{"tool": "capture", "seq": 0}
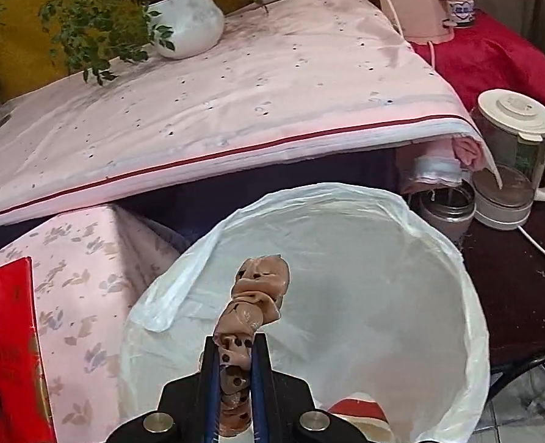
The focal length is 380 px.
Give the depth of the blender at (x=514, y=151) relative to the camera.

0.504m.

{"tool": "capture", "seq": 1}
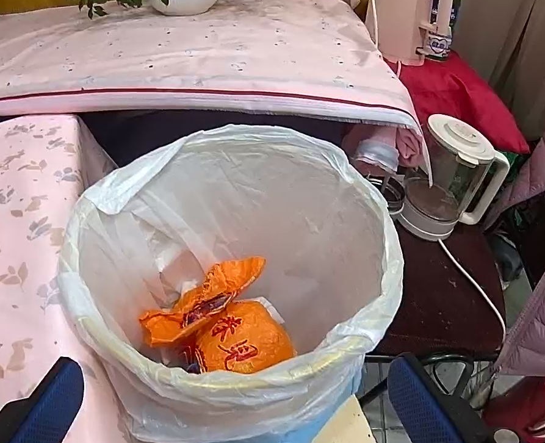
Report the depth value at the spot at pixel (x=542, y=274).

0.599m.

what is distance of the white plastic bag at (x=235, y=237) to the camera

0.427m.

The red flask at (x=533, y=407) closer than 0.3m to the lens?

Nope.

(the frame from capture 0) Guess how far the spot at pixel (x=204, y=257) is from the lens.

0.298m.

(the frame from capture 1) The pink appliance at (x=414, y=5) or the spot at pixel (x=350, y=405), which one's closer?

The spot at pixel (x=350, y=405).

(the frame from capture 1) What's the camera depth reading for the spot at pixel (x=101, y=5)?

0.733m.

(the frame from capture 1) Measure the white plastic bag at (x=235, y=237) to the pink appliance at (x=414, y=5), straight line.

0.623m.

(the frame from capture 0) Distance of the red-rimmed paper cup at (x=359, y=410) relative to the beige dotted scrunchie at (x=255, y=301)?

0.298m.

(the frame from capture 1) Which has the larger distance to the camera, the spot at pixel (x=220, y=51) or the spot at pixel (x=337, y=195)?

The spot at pixel (x=220, y=51).

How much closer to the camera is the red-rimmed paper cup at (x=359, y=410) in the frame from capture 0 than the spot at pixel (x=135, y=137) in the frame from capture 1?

0.265m.

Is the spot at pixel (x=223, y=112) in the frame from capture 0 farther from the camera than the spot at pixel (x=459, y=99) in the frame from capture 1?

Nope.

